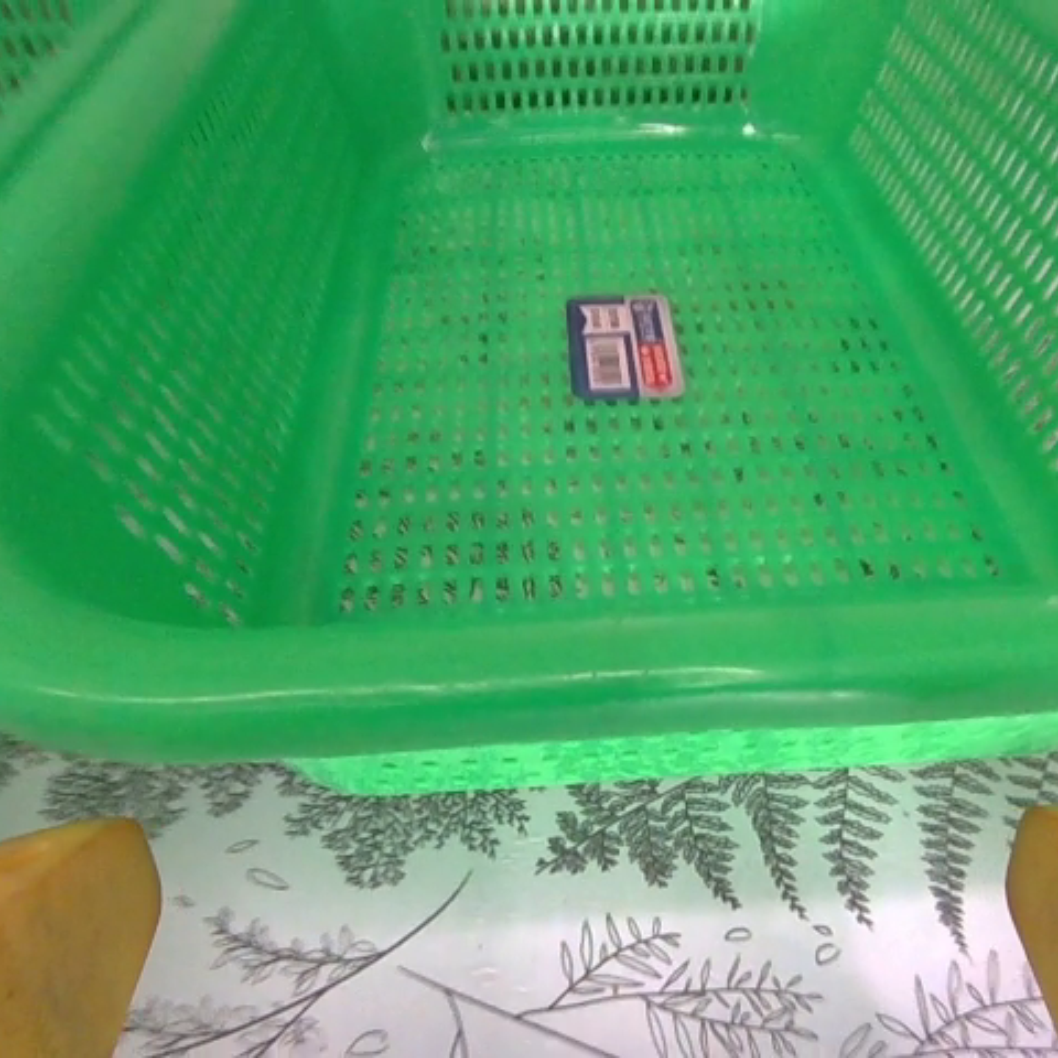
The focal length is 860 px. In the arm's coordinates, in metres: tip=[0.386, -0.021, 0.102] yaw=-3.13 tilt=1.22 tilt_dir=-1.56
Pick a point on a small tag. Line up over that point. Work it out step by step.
Small tag: pixel (622, 336)
Going straight down, the gripper lands at: (591, 1056)
Error right in the image ≈ 0.017 m
Error up in the image ≈ 0.204 m
Image right, in the arm's axes = (cos(yaw), sin(yaw)) = (cos(-3.13), sin(-3.13)) = (-1.000, -0.012)
Image up, in the arm's axes = (-sin(yaw), cos(yaw)) = (0.012, -1.000)
Move = error right × image right + error up × image up = 0.017 × (-1.000, -0.012) + 0.204 × (0.012, -1.000) = (-0.015, -0.204) m
New position = tip + move = (0.386, -0.021) + (-0.015, -0.204) = (0.371, -0.225) m
Distance to move = √((-0.015)² + (-0.204)²) = 0.205 m
Lined up before the move (within 0.02 m)? 0.205 ≥ 0.02, so no
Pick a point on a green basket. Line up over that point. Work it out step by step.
Green basket: pixel (241, 472)
Going straight down, the gripper lands at: (591, 1056)
Error right in the image ≈ -0.082 m
Error up in the image ≈ 0.118 m
Image right, in the arm's axes = (cos(yaw), sin(yaw)) = (cos(-3.13), sin(-3.13)) = (-1.000, -0.012)
Image up, in the arm's axes = (-sin(yaw), cos(yaw)) = (0.012, -1.000)
Move = error right × image right + error up × image up = -0.082 × (-1.000, -0.012) + 0.118 × (0.012, -1.000) = (0.083, -0.117) m
New position = tip + move = (0.386, -0.021) + (0.083, -0.117) = (0.469, -0.138) m
Distance to move = √(0.083² + (-0.117)²) = 0.143 m
Lined up before the move (within 0.02 m)? 0.143 ≥ 0.02, so no
